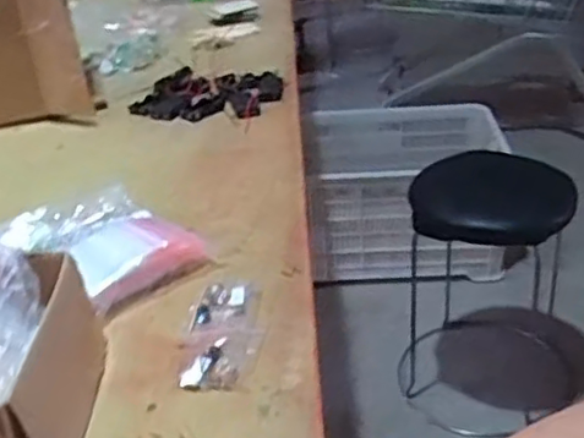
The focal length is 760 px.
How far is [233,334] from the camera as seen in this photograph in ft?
1.997

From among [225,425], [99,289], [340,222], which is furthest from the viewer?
[340,222]

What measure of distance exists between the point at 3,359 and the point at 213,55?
31.44 inches

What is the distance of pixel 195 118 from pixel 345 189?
2.897ft

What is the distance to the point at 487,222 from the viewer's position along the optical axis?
1.296 meters

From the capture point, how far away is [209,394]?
1.827 ft

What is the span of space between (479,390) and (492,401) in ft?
0.123

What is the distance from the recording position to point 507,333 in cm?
173.9

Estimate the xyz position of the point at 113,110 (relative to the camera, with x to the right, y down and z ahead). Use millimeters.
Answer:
(-247, -150, 1076)

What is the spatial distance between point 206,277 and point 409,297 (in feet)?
4.326

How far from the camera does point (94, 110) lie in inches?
41.26

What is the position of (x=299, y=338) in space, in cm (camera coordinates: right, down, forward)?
(0.6, 9.3, 59.7)

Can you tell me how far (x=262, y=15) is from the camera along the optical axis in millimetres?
1440

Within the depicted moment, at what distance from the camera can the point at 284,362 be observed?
0.576 m

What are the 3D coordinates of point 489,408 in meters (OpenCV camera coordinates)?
(0.408, 0.391, 1.554)

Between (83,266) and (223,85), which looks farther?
(223,85)

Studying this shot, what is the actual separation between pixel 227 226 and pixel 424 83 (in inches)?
84.61

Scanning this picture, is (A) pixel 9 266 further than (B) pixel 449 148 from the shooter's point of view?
No

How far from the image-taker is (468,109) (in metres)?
2.095

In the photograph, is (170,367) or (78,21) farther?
(78,21)

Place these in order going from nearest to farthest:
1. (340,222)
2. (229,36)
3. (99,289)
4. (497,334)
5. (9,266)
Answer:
(9,266) < (99,289) < (229,36) < (497,334) < (340,222)

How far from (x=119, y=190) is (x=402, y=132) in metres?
1.450

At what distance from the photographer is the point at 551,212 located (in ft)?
4.311
